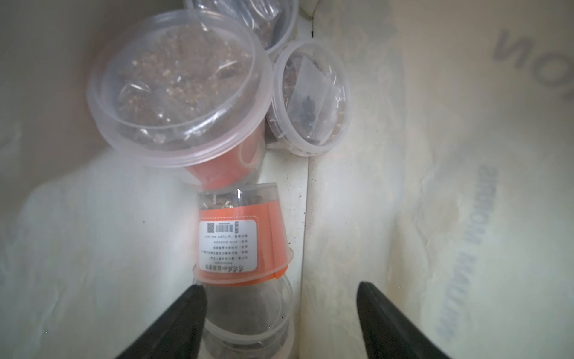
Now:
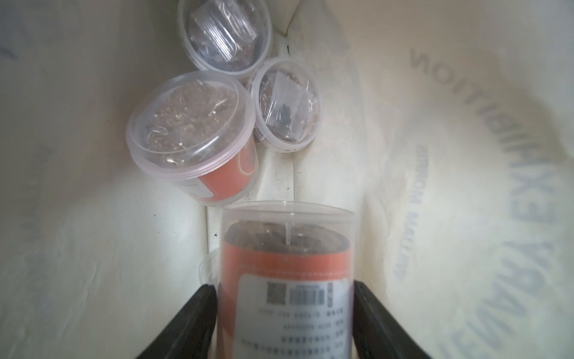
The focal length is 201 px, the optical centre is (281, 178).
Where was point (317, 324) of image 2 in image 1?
out of view
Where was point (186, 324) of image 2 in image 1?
on the gripper
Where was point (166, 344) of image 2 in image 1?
on the gripper
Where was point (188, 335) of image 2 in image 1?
on the gripper
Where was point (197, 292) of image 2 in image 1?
on the gripper
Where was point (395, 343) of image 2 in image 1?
on the gripper
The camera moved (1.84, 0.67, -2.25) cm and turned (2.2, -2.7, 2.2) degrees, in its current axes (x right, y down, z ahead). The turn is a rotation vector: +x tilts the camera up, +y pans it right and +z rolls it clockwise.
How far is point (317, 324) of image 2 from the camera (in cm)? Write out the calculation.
Match in image 1: out of view, so can't triangulate
Estimated depth: about 6.6 cm
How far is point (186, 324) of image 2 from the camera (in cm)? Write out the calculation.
Match in image 1: it moves with the camera, so can't triangulate
Estimated depth: about 6.8 cm
